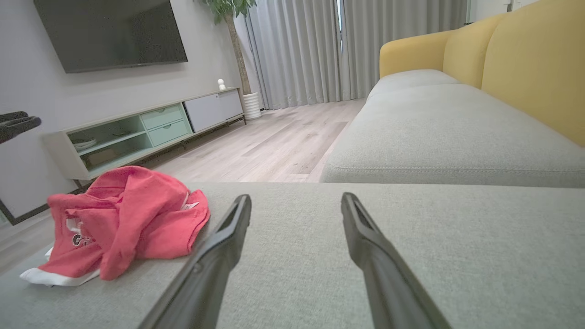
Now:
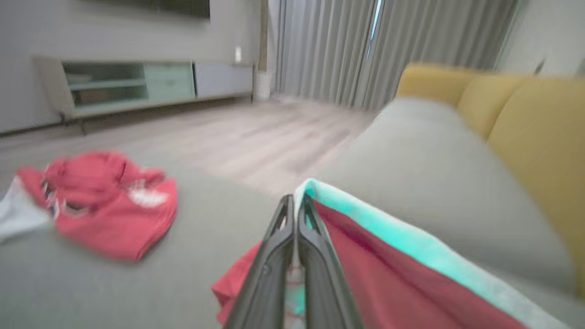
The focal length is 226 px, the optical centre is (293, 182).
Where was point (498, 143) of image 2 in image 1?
[492, 86]
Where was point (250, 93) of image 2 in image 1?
[242, 115]
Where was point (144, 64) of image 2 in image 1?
[139, 114]
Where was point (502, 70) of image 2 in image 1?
[475, 21]
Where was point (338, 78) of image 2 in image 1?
[320, 78]
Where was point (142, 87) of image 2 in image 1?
[143, 136]
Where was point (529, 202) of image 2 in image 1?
[536, 124]
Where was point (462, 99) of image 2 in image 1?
[445, 60]
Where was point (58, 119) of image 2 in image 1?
[75, 187]
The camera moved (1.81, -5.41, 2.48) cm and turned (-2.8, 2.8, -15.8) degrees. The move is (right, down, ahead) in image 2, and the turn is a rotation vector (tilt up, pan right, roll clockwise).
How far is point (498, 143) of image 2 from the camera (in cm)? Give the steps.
In image 1: (492, 86)
Lens distortion: too large to triangulate
Estimated depth ≈ 102.3 cm
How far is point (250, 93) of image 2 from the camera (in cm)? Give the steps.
In image 1: (242, 115)
Lens distortion: small
Without the rotation = (242, 115) rotated by (2.8, -2.8, 15.8) degrees = (252, 89)
Parallax in y = 89 - 93 = -4 px, too small to triangulate
Estimated depth ≈ 294.4 cm
